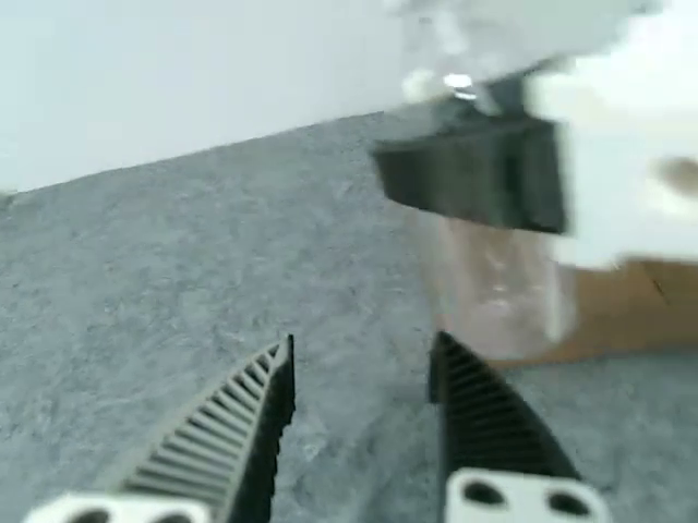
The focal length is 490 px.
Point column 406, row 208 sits 16 in from the camera.
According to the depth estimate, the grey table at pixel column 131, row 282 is 14 in from the camera.
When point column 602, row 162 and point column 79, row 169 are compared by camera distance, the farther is point column 79, row 169.
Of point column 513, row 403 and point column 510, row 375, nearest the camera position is point column 513, row 403.
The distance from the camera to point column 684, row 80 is 3 in.
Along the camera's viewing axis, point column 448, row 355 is 5 in out.
